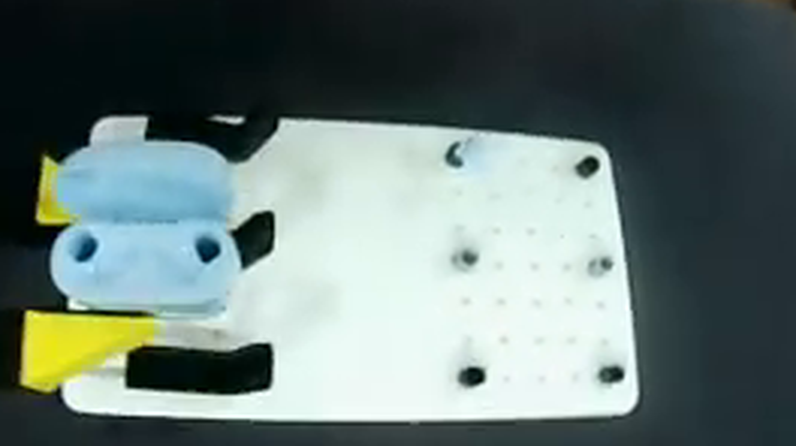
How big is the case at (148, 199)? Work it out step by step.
True size ≈ 4.4 cm
Edge pixels: (143, 310), (151, 139)
Size in the image = √((151 - 143)² + (310 - 139)²) = 171 px
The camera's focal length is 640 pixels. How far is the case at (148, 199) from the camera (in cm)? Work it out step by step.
Depth = focal length × true size / size in the image = 640 × 4.4 / 171 = 16.5 cm
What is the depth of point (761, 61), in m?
0.40
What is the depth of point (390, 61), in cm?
35.7
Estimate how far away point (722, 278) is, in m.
0.35
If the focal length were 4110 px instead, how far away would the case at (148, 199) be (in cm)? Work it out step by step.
Depth = focal length × true size / size in the image = 4110 × 4.4 / 171 = 105.8 cm
